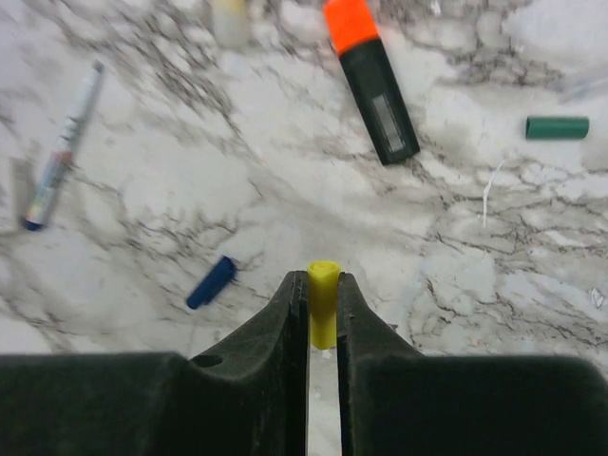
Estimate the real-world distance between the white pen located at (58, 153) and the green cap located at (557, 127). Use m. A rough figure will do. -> ~0.33 meters.
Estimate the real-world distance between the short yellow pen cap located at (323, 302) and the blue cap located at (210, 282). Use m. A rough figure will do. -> ~0.15 meters.
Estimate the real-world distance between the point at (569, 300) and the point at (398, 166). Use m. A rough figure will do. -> ~0.12 meters.
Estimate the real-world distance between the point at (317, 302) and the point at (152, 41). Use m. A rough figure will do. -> ~0.25 meters.
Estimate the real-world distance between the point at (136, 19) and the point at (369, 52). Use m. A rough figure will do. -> ~0.18 meters.
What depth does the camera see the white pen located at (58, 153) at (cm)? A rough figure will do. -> ~32 centimeters.
